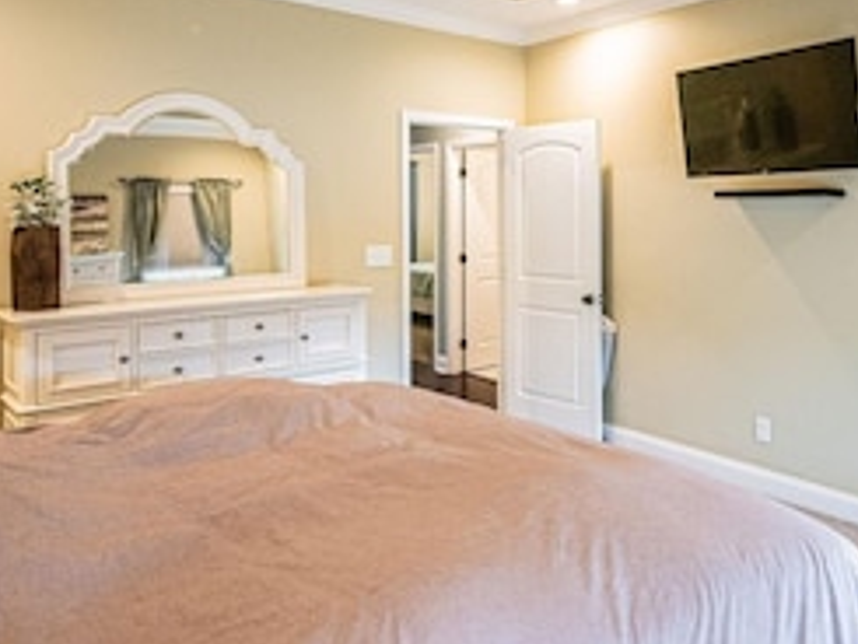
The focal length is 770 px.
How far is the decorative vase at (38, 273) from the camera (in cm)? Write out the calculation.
Edge pixels: (35, 224), (35, 311)
Actual span ~ 35.3 cm
Apparent span = 311 - 224 = 87 px
Depth = focal length * actual span / apparent span = 770 * 35.3 / 87 = 312.4 cm
